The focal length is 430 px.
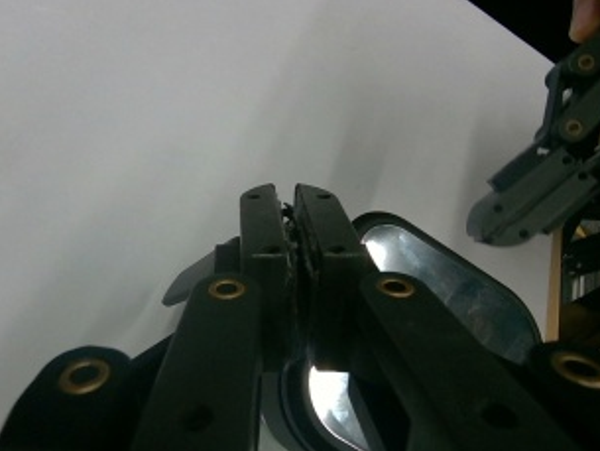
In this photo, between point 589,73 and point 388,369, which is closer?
point 388,369

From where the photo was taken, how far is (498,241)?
165 millimetres

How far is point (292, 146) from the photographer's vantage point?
0.811 feet

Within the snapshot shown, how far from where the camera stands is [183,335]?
6.3 centimetres

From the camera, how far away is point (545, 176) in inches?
6.21

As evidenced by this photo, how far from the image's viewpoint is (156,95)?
21.9 cm

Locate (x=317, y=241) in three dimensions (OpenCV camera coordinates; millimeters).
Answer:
(3, 3, 88)

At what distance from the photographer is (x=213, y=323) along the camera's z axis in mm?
66

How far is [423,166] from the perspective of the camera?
0.29 meters

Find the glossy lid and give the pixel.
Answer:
(429,278)

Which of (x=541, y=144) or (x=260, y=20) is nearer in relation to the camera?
(x=541, y=144)

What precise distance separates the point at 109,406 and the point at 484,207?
0.489 feet

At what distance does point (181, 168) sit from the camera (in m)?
0.21

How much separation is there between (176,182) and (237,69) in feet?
0.29

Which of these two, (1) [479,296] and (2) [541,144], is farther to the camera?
(2) [541,144]

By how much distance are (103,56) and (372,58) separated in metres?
0.19

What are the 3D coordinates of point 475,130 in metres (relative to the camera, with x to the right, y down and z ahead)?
(0.130, -0.071, 0.334)

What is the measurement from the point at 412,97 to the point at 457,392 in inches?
11.45
